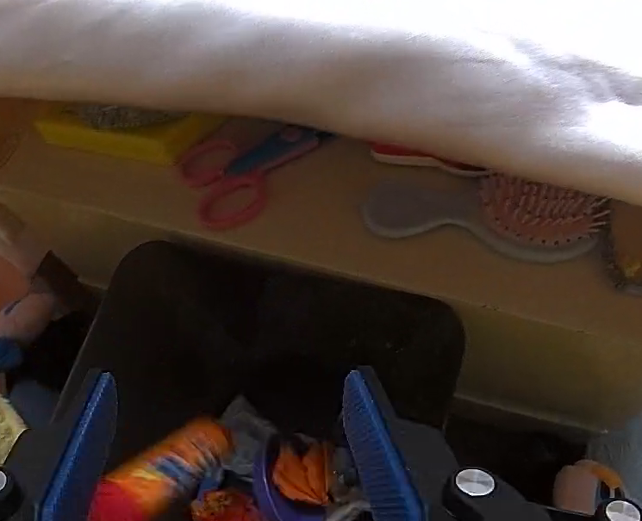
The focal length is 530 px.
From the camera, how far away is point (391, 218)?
274mm

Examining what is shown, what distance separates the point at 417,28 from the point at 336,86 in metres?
0.027

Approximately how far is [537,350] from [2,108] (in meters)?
0.411

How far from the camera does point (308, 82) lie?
13.6 cm

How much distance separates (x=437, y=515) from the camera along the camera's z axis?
76mm

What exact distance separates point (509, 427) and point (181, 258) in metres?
0.300

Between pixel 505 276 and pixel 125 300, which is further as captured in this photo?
pixel 125 300

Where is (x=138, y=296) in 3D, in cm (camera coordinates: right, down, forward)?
(-10.6, 2.1, 29.5)

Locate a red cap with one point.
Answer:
(116,511)

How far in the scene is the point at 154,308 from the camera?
0.314m

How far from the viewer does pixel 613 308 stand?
242 millimetres

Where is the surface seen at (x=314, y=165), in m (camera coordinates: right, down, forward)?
(-0.003, -0.053, 0.298)

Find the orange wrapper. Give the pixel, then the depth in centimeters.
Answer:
(303, 473), 39.8 centimeters

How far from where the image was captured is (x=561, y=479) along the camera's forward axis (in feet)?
1.086

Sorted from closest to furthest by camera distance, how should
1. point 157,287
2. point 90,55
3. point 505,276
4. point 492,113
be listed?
point 492,113
point 90,55
point 505,276
point 157,287

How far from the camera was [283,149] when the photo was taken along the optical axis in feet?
0.987

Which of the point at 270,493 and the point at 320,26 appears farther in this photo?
the point at 270,493

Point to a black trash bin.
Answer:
[277,321]

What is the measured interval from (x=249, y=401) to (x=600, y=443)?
320 mm

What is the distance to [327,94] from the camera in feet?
0.445
